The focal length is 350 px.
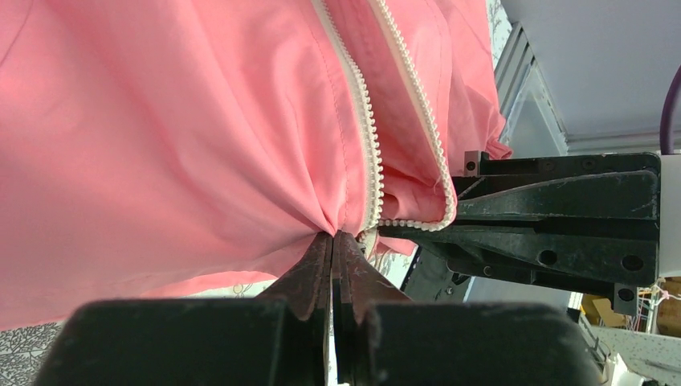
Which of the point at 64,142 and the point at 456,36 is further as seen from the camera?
the point at 456,36

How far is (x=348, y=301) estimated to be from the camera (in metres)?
0.074

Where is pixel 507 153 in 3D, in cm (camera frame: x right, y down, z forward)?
(23.2, -6.0, 48.3)

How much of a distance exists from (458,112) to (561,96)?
1.241 ft

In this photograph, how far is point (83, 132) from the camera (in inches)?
6.45

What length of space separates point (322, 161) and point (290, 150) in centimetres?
1.3

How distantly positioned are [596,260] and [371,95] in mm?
126

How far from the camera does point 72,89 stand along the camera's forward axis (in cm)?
16.3

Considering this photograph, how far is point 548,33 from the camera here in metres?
0.554

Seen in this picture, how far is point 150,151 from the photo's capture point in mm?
155

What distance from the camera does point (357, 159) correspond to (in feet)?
0.440

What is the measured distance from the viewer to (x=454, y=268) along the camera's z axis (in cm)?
21.7

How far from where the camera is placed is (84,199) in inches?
6.50

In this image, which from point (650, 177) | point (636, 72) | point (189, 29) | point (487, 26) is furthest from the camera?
point (636, 72)

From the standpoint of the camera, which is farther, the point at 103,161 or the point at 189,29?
the point at 103,161

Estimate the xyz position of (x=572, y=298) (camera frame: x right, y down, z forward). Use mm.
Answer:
(499, 221, 740)

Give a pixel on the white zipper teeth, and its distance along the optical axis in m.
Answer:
(364, 137), 0.135 m

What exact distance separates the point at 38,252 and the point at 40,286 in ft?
0.071
